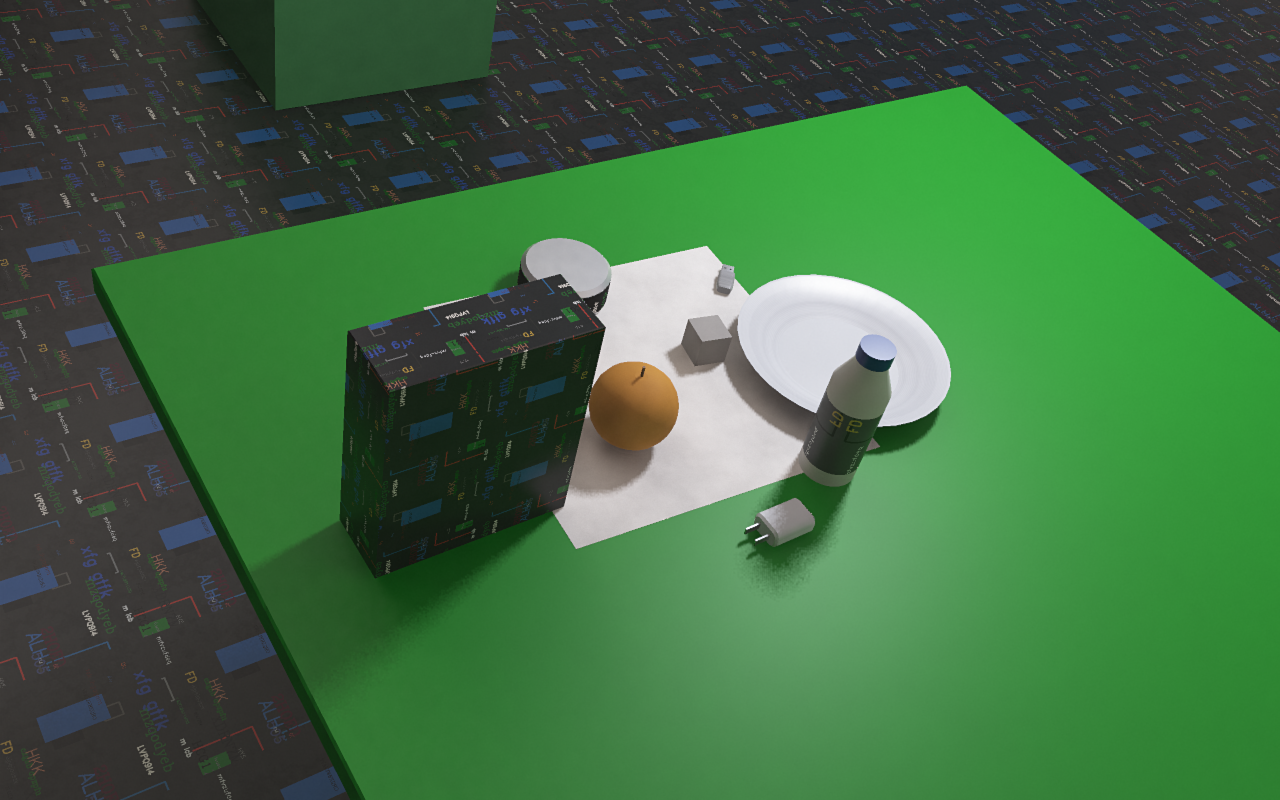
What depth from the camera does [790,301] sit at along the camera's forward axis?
1.218 meters

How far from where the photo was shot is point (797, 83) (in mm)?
3296

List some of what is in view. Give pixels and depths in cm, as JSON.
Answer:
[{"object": "plate", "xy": [829, 331], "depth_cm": 121.1}, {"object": "bottle", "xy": [849, 413], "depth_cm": 101.0}]

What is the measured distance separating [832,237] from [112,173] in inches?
68.53

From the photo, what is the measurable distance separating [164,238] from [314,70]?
571 millimetres

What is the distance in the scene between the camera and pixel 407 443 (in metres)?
0.825

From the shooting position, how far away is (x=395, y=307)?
3.681 feet

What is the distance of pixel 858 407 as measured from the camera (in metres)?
1.003

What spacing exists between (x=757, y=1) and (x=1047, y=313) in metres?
2.510

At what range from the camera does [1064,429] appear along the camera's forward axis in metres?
1.182

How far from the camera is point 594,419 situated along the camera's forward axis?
3.365 feet

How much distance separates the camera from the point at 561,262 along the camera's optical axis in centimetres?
115.6

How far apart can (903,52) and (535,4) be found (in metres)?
1.046

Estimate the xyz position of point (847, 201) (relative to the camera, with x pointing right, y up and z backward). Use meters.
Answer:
(0.229, 0.220, -1.385)

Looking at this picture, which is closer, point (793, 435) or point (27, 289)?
point (793, 435)

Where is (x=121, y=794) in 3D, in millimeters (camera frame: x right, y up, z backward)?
(-674, -513, -1628)

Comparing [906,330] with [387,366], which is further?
[906,330]

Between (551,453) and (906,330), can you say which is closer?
(551,453)
